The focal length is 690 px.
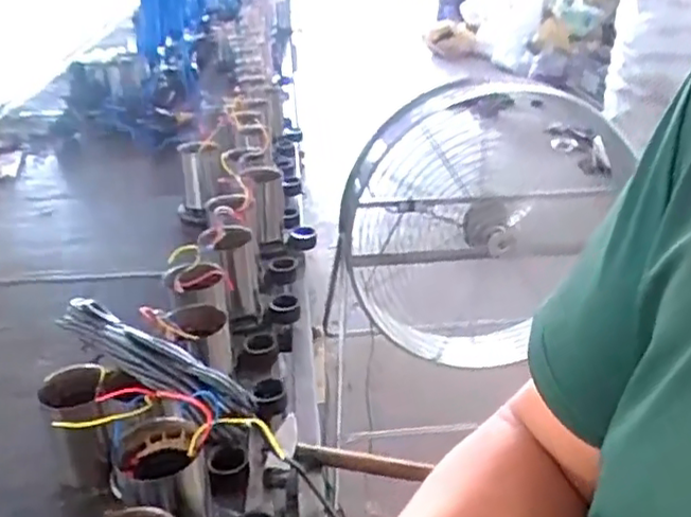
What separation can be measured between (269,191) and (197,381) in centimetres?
59.2

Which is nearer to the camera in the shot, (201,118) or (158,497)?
(158,497)

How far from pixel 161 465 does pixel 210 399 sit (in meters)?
0.099

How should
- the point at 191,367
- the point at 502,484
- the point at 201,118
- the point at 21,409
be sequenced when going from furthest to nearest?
the point at 201,118 → the point at 21,409 → the point at 191,367 → the point at 502,484

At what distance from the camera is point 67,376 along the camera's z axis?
2.982ft

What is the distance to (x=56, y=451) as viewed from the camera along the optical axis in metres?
1.131

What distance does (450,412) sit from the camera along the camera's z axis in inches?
78.11

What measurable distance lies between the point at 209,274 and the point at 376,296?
95.4cm

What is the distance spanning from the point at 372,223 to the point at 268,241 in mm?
447

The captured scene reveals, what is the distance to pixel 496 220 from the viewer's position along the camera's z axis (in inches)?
71.28

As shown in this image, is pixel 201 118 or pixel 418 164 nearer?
pixel 418 164

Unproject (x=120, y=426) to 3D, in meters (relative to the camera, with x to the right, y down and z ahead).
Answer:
(-0.246, 0.183, 0.750)

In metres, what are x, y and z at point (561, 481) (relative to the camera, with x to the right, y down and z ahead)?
(0.125, 0.129, 0.397)

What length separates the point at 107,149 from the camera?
2149 mm

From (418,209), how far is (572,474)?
1382 millimetres

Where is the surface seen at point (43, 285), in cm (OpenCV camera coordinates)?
(-59.6, 5.3, 135.9)

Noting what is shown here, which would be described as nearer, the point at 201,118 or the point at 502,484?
the point at 502,484

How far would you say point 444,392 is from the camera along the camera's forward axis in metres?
1.973

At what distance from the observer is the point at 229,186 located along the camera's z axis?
1.276 metres

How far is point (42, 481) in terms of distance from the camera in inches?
44.46

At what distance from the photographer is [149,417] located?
75.4 centimetres

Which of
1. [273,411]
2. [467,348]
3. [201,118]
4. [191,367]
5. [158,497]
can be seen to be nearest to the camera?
[158,497]

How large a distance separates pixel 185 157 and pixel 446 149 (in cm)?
61.9
